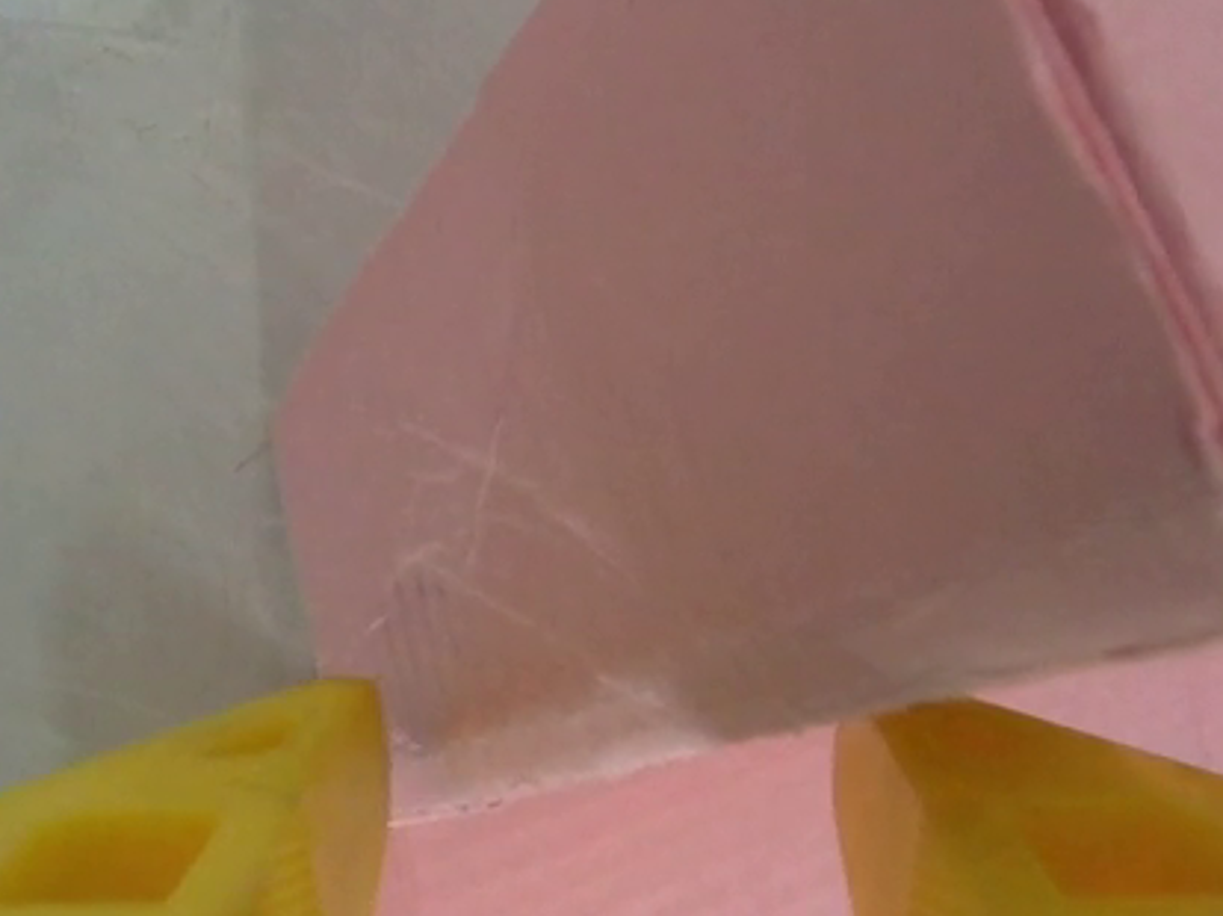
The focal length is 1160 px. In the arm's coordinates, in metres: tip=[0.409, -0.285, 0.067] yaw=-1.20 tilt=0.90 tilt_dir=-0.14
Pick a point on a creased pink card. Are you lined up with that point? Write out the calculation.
Creased pink card: pixel (994, 161)
Going straight down, the gripper lands at: (404, 722)
Error right in the image ≈ -0.013 m, ignoring height (the point only appears right of the landing spot because of the viewpoint)
Error up in the image ≈ 0.028 m
Image right, in the arm's axes = (cos(yaw), sin(yaw)) = (cos(-1.20), sin(-1.20)) = (0.362, -0.932)
Image up, in the arm's axes = (-sin(yaw), cos(yaw)) = (0.932, 0.362)
Move = error right × image right + error up × image up = -0.013 × (0.362, -0.932) + 0.028 × (0.932, 0.362) = (0.021, 0.022) m
Target = tip + move = (0.409, -0.285) + (0.021, 0.022) = (0.430, -0.263) m
Length of the move = √(0.021² + 0.022²) = 0.030 m
Lined up (within 0.02 m)? 0.030 ≥ 0.02, so no
